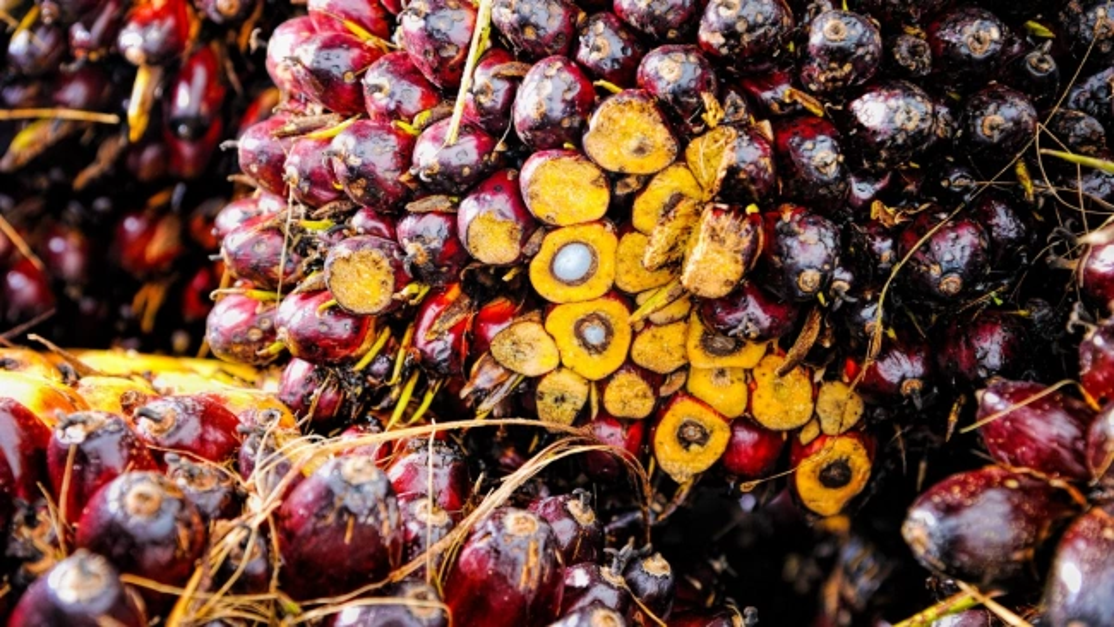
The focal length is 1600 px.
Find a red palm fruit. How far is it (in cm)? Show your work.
Pixel: (982, 525)
Edges: (905, 540), (1070, 507)
Size in the image = sqrt((1070 - 905)**2 + (540 - 507)**2) = 168 px
Real size ~ 3.9 cm
Depth = focal length * real size / size in the image = 1600 * 3.9 / 168 = 37.1 cm
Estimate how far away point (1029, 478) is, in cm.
37.7
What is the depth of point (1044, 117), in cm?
46.0
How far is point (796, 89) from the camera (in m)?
0.44
